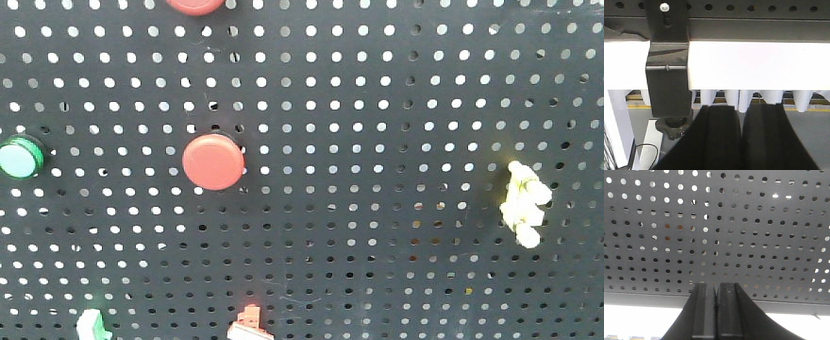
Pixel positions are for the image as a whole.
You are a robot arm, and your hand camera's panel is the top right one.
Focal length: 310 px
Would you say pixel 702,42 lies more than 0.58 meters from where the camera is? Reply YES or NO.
NO.
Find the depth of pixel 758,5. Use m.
0.237
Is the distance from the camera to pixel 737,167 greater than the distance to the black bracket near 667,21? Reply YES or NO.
NO.
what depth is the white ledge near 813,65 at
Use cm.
25.0
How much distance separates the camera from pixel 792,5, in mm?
236
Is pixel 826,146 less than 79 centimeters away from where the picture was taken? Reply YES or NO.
NO.
